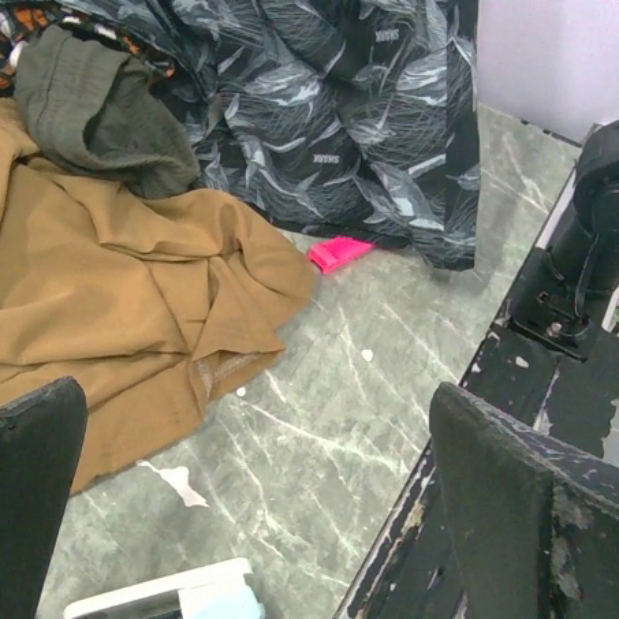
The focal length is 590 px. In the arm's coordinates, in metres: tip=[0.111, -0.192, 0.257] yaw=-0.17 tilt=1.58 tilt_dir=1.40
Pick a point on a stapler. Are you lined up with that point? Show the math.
Stapler: at (194, 607)
Where the gripper would land if it went straight down: (212, 610)
Offset right in the image ≈ -0.010 m
Offset up in the image ≈ 0.001 m
Image right, in the arm's axes = (cos(yaw), sin(yaw)) = (cos(-0.17), sin(-0.17)) = (0.986, -0.169)
Image up, in the arm's axes = (-sin(yaw), cos(yaw)) = (0.169, 0.986)
Move = offset right · image right + offset up · image up = -0.010 · (0.986, -0.169) + 0.001 · (0.169, 0.986) = (-0.010, 0.003) m
Goal = tip + move = (0.111, -0.192) + (-0.010, 0.003) = (0.101, -0.189) m
Distance to move = √((-0.010)² + 0.003²) = 0.010 m
Lined up (within 0.02 m)? 0.010 < 0.02, so yes
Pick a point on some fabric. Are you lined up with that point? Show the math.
Fabric: at (105, 131)
Where the gripper would land if it went straight down: (212, 610)
Offset right in the image ≈ -0.120 m
Offset up in the image ≈ 0.343 m
Image right, in the arm's axes = (cos(yaw), sin(yaw)) = (cos(-0.17), sin(-0.17)) = (0.986, -0.169)
Image up, in the arm's axes = (-sin(yaw), cos(yaw)) = (0.169, 0.986)
Move = offset right · image right + offset up · image up = -0.120 · (0.986, -0.169) + 0.343 · (0.169, 0.986) = (-0.060, 0.358) m
Goal = tip + move = (0.111, -0.192) + (-0.060, 0.358) = (0.051, 0.166) m
Distance to move = √((-0.060)² + 0.358²) = 0.363 m
Lined up (within 0.02 m)? 0.363 ≥ 0.02, so no
